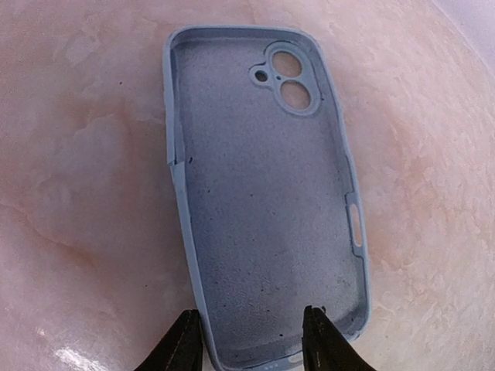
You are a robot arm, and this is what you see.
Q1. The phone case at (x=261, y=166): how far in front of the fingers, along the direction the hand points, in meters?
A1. about 0.045 meters

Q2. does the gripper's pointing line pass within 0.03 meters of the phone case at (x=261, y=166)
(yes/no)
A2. no

